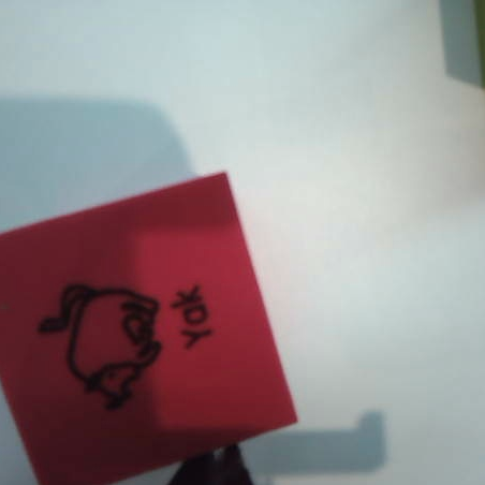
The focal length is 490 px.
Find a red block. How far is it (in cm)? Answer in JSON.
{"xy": [120, 310], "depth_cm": 8.6}
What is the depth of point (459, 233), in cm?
14.4
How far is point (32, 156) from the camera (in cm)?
13.1
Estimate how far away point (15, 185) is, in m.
0.132
